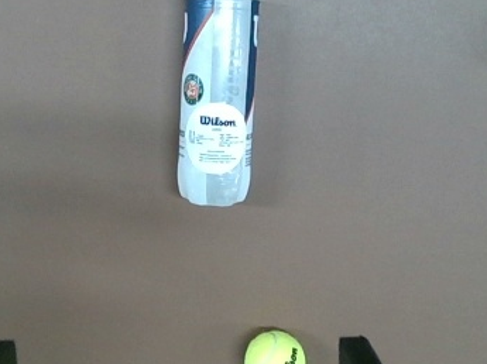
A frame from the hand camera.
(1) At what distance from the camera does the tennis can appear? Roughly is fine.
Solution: 0.52 meters
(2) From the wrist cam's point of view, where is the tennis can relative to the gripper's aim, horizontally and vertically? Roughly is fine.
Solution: right: 0.02 meters; up: 0.07 meters
